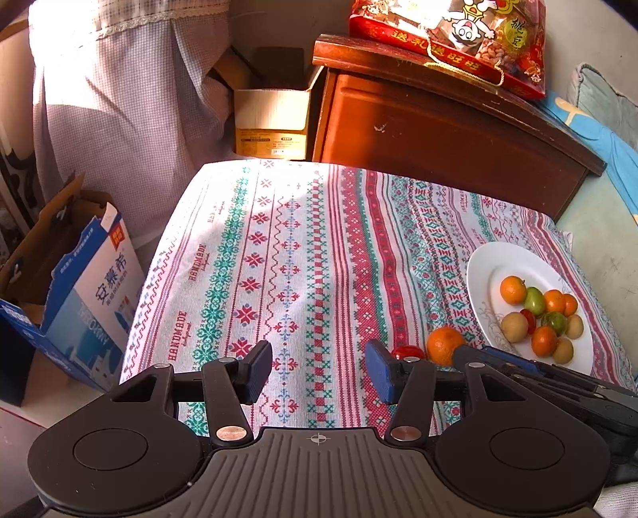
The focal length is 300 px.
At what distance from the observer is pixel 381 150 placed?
351 mm

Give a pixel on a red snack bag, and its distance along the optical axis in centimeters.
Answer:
(458, 36), 34.5 centimeters

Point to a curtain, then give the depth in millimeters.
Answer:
(119, 99), 296 millimeters

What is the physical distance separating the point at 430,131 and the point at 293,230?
0.216 meters

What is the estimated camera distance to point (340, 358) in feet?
0.691

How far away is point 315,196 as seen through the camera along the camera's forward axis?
323 mm

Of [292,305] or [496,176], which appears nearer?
[292,305]

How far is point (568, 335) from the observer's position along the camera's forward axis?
0.246m

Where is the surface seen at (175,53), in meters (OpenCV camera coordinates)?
(-0.199, -0.304, 0.288)

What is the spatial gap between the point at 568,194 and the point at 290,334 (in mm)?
504

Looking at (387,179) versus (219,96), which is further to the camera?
(219,96)

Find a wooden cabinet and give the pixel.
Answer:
(419, 123)

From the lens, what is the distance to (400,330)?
9.09 inches

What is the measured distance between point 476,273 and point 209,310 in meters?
0.253

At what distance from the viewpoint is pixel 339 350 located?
0.704 ft

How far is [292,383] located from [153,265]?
162mm

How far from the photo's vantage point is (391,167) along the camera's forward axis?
0.369m

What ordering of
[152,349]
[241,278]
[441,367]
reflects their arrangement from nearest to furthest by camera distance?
1. [152,349]
2. [441,367]
3. [241,278]

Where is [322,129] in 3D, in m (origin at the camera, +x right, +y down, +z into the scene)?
(0.003, -0.182, 0.342)

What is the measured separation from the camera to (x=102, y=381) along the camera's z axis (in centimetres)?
37.7
